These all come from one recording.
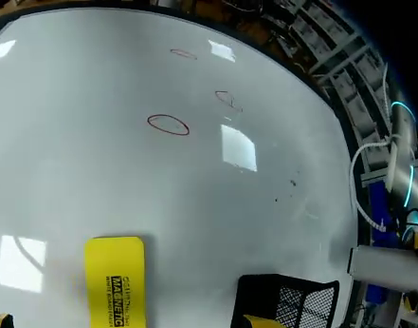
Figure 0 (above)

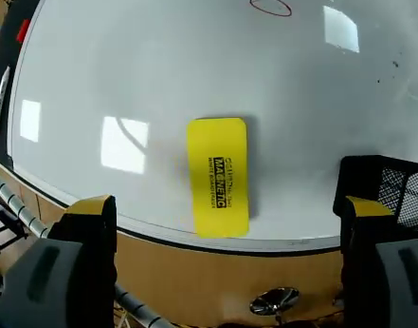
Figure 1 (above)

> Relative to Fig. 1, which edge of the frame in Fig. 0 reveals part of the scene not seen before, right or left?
Right.
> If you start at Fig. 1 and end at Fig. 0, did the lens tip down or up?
Up.
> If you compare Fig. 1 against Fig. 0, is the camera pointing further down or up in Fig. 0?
Up.
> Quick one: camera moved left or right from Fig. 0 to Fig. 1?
Left.
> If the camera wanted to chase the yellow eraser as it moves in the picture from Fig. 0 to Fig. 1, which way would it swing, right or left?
Right.
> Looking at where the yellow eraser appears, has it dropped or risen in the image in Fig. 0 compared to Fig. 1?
Dropped.
